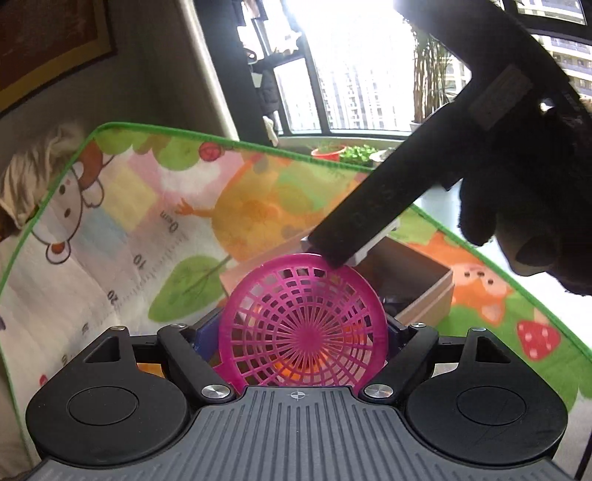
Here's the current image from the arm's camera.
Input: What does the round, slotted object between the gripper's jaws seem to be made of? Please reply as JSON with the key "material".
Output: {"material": "plastic"}
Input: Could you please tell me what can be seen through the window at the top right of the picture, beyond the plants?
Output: Tall buildings
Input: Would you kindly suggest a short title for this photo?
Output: Robot gripper above a colourful play mat
Input: Can you tell if the spot at pixel <130, 348> is more than 4.9 centimeters away from the camera? Answer yes or no.
Output: Yes.
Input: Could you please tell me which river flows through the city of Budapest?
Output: The Danube flows through Budapest.
